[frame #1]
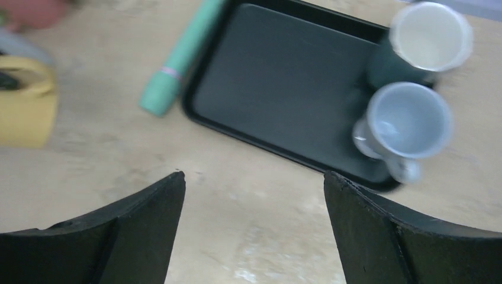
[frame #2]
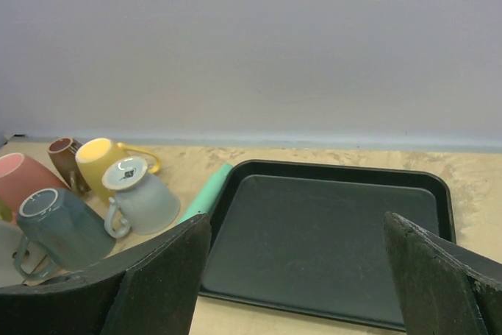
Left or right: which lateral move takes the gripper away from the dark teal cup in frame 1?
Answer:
left
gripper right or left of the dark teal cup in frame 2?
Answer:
right
